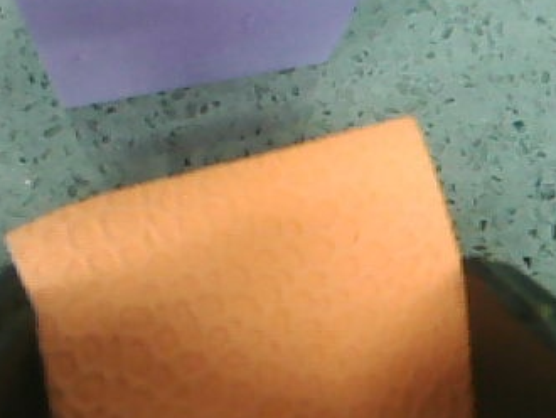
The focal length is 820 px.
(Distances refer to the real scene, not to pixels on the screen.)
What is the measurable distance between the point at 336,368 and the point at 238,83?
0.295 ft

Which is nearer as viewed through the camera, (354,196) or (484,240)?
(354,196)

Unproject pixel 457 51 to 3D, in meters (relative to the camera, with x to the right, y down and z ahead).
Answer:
(0.042, -0.037, 0.191)

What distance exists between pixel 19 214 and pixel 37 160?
0.01m

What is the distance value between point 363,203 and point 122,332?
0.04 meters

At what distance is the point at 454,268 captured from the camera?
114 mm

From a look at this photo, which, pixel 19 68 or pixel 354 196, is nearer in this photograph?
pixel 354 196

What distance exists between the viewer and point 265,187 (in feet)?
0.36

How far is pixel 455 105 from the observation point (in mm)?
189

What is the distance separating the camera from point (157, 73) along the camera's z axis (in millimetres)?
169

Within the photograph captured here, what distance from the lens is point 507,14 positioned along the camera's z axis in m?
0.19

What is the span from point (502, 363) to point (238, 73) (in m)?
0.10

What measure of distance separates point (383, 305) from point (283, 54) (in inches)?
3.14

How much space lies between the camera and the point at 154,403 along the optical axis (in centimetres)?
10.6

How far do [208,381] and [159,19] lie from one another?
6.6 centimetres

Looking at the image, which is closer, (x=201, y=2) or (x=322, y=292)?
(x=322, y=292)

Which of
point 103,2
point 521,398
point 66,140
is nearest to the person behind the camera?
point 521,398

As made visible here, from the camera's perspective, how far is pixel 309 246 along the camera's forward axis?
11.0cm

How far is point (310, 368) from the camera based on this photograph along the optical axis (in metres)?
0.11

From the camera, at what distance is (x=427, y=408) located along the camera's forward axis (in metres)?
0.11

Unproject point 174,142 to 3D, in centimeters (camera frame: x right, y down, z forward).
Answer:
(-2.3, -1.5, 18.0)

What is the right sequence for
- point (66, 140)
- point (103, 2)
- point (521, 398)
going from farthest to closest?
point (66, 140) > point (103, 2) > point (521, 398)

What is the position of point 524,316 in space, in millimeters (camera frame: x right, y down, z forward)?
(29, 12, 100)
